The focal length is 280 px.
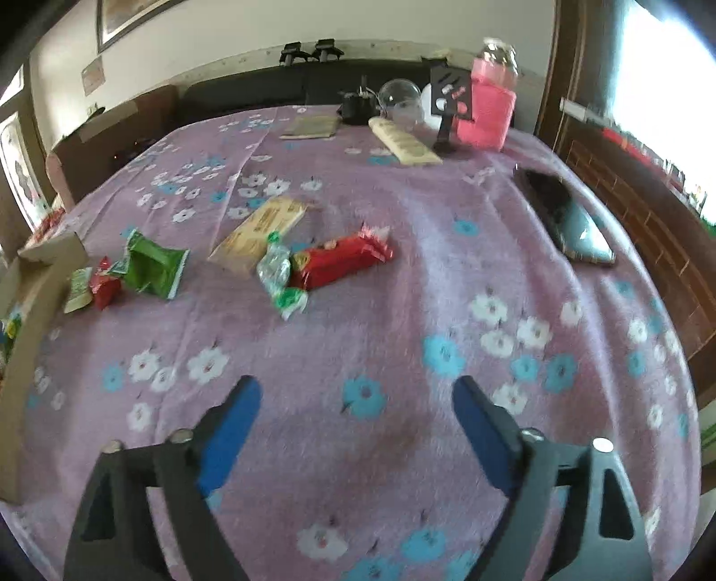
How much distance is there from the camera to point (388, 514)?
92mm

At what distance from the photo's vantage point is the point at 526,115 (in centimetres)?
107.6

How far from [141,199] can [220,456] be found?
362 millimetres

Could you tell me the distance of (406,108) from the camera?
0.369 metres

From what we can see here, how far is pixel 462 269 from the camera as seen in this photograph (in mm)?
179

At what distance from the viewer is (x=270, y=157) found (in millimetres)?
298

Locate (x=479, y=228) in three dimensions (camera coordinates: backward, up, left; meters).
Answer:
(-0.210, 0.063, -0.103)

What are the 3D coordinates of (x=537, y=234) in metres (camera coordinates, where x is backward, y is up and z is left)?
(-0.202, 0.061, -0.160)

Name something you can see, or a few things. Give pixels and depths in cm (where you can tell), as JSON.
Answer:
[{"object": "long cream packet", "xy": [405, 143], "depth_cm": 29.2}, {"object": "pink-sleeved bottle", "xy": [492, 103], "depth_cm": 26.8}, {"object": "dark phone", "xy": [564, 219], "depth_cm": 21.2}, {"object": "clear round container", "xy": [401, 101]}]

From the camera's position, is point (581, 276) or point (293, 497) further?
point (581, 276)

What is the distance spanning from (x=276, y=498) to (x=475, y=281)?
0.172m

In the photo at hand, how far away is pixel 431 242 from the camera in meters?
0.192

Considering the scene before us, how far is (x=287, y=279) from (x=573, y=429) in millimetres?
189

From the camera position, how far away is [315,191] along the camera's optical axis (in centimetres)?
24.1

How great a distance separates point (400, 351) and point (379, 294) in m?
0.039

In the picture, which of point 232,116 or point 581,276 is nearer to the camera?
point 581,276

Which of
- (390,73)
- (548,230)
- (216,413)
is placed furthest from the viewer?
(390,73)

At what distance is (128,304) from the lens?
160 mm
